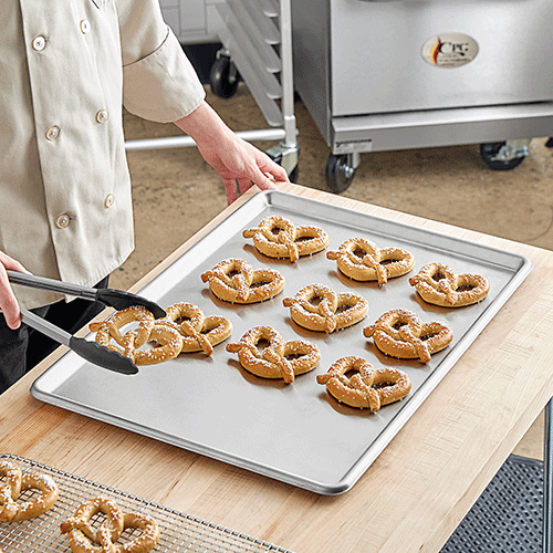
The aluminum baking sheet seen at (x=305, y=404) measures 0.43m across.
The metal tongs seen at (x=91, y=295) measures 0.09m across.
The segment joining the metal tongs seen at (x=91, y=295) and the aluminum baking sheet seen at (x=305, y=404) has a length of 0.34m.
